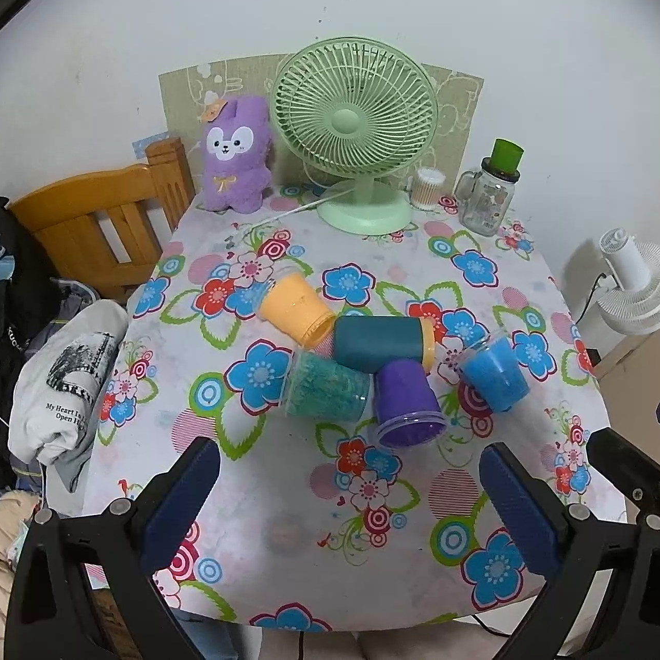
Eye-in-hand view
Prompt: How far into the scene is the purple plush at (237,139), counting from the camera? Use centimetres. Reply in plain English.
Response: In camera coordinates, the purple plush at (237,139) has a depth of 42.9 centimetres.

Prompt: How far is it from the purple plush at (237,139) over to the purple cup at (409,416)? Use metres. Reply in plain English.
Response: A string stretched from the purple plush at (237,139) to the purple cup at (409,416) would measure 0.506 metres.

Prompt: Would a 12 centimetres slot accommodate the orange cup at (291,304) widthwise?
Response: yep

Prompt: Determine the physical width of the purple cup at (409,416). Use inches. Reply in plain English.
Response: The purple cup at (409,416) has a width of 2.4 inches.

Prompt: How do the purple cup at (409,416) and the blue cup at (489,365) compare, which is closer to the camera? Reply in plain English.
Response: Comparing how far the purple cup at (409,416) and the blue cup at (489,365) are from the camera, the nearer is the purple cup.

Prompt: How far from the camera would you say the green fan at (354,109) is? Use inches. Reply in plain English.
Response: The green fan at (354,109) lies at roughly 11.5 inches from the camera.

